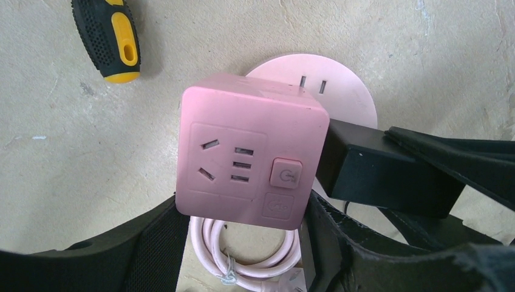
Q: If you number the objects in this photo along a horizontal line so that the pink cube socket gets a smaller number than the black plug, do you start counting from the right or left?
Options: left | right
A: left
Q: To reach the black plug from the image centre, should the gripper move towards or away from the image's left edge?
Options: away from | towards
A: away from
